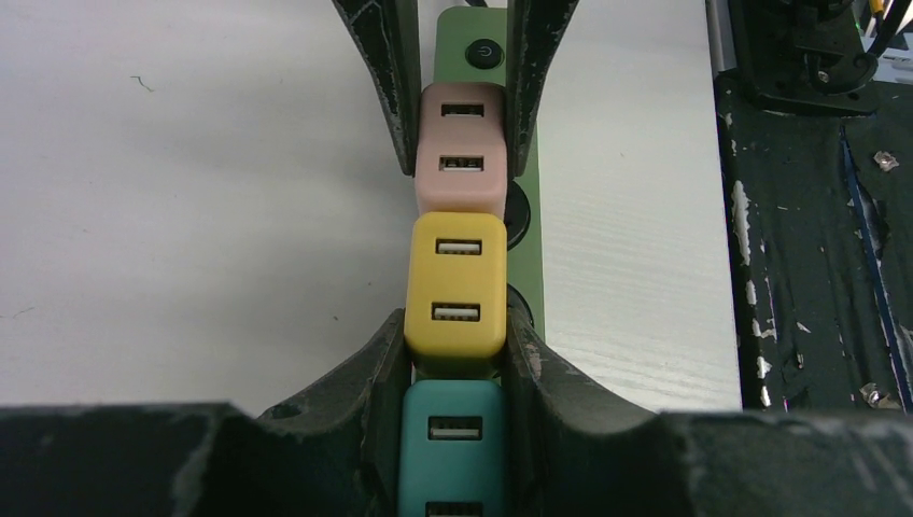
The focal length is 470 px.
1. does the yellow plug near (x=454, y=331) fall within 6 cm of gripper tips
yes
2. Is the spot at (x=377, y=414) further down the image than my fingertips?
Yes.
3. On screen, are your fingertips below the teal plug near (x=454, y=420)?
No.
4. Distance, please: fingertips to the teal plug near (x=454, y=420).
Something like 1.8 in.
